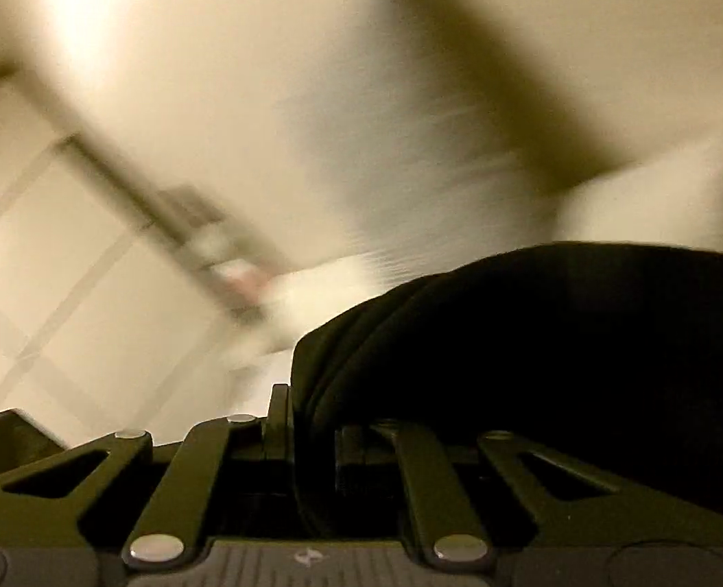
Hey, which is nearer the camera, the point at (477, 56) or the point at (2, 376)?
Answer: The point at (477, 56)
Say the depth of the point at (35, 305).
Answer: 206cm
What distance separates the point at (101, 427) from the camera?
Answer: 218cm
